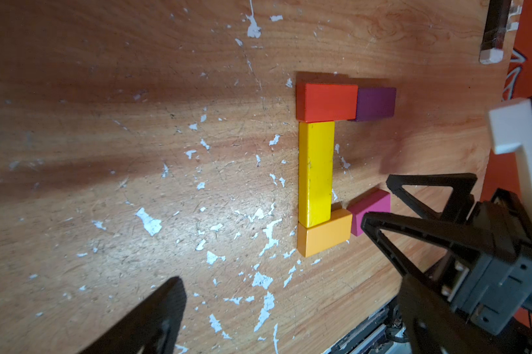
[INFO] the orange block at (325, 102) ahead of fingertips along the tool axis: 122 millimeters.
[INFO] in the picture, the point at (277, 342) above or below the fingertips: Below.
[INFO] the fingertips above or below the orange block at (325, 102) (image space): Below.
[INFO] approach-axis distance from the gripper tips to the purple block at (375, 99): 156 millimeters.
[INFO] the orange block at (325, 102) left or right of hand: Right.
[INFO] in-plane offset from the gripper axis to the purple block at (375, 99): Right 83 millimeters; up 44 millimeters.
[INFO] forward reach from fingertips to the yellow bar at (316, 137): 114 millimeters.
